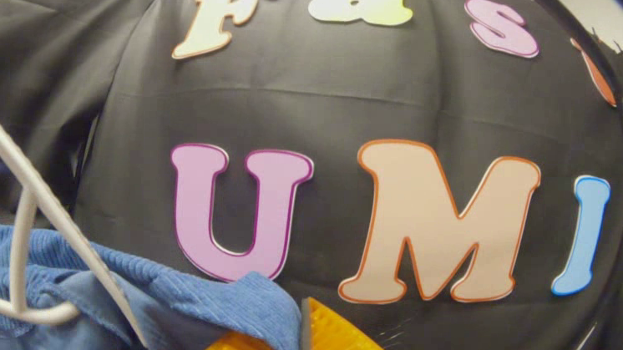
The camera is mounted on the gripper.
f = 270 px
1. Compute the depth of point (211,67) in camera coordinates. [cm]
53 cm
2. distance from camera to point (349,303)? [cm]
40 cm
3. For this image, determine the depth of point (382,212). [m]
0.40 m
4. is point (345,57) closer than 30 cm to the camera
no
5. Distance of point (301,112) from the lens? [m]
0.46 m
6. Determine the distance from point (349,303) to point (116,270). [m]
0.39 m
